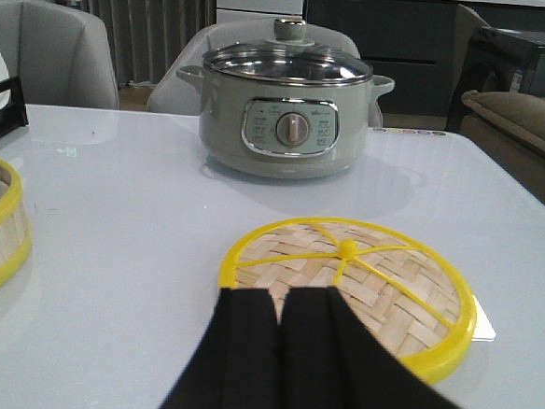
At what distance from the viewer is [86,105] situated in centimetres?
93.3

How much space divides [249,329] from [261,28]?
1019mm

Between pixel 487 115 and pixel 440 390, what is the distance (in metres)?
1.446

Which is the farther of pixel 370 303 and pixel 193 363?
pixel 370 303

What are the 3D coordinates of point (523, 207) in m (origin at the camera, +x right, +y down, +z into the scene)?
(0.333, 0.004, 0.615)

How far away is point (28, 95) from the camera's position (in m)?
1.004

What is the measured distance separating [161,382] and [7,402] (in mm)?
96

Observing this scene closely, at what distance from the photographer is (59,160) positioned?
2.142ft

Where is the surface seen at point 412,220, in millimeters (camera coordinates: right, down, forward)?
(171, 20, 561)

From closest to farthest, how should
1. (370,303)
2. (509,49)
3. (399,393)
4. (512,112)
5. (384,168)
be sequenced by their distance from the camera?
(399,393) → (370,303) → (384,168) → (512,112) → (509,49)

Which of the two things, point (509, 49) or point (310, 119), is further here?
point (509, 49)

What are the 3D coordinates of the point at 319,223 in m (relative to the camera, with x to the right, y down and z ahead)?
(0.050, 0.020, 0.490)

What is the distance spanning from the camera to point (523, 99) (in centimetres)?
148.2

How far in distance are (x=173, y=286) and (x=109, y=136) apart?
16.56 inches

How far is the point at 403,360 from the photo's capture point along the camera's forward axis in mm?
323

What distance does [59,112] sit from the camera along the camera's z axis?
843 mm

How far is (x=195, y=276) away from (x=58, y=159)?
348 millimetres

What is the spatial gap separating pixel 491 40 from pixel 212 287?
199.7 centimetres

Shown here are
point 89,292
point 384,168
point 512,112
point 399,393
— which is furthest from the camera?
point 512,112

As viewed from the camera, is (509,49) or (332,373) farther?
(509,49)

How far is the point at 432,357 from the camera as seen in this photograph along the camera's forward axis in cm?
33.0

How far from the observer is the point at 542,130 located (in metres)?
1.305

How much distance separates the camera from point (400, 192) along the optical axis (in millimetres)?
631
